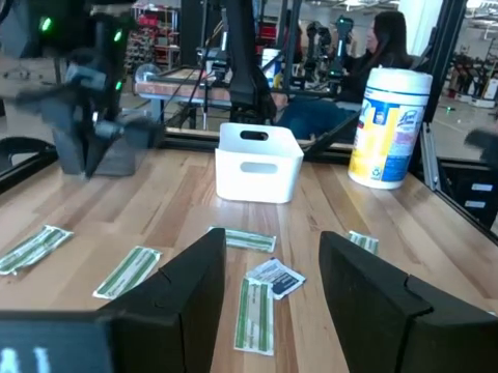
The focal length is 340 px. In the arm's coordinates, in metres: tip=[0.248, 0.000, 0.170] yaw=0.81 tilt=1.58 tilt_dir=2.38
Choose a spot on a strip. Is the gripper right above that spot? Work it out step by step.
Strip: at (137, 264)
Spot straight below the gripper: below the picture
Offset right in the picture ~ -0.123 m
Offset up in the picture ~ 0.227 m
Picture right, in the arm's axes = (cos(yaw), sin(yaw)) = (cos(0.81), sin(0.81)) = (0.689, 0.724)
Picture up, in the arm's axes = (-sin(yaw), cos(yaw)) = (-0.724, 0.689)
Move = offset right * picture right + offset up * picture up = -0.123 * (0.689, 0.724) + 0.227 * (-0.724, 0.689) = (-0.249, 0.067) m
Goal = tip + move = (0.248, 0.000) + (-0.249, 0.067) = (-0.001, 0.067) m
Length of the move = sqrt((-0.249)**2 + 0.067**2) = 0.258 m
Lined up (within 0.02 m)? 0.258 >= 0.02, so no
